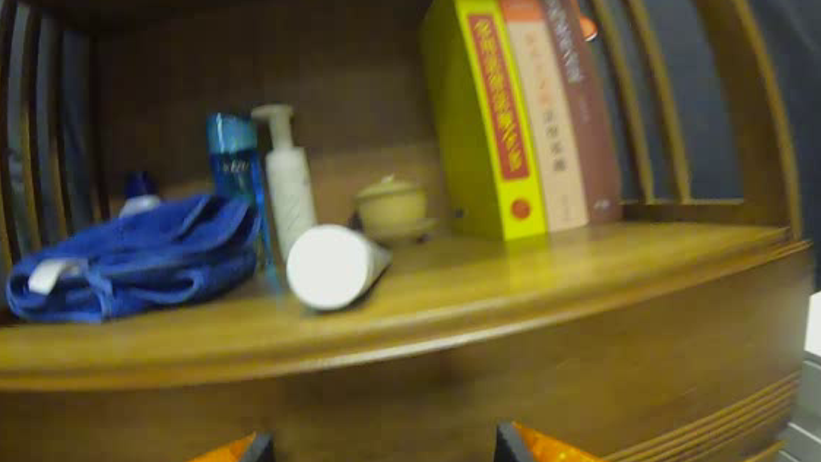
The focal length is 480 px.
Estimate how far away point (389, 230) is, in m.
0.481
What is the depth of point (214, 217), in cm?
36.8
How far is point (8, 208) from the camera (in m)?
0.330
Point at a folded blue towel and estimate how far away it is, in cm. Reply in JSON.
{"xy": [136, 258], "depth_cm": 28.8}
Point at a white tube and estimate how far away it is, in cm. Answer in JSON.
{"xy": [335, 266], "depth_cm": 21.5}
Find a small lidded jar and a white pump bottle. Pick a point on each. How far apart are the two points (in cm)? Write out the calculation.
Small lidded jar: pixel (395, 206), depth ≈ 47.5 cm
White pump bottle: pixel (288, 173), depth ≈ 49.8 cm
Difference in the image plane ≈ 12.1 cm
Depth difference = 49.8 − 47.5 = 2.3 cm
Straight-line distance = √(difference in the image plane² + depth difference²) = √(12.1² + 2.3²) = 12.3 cm
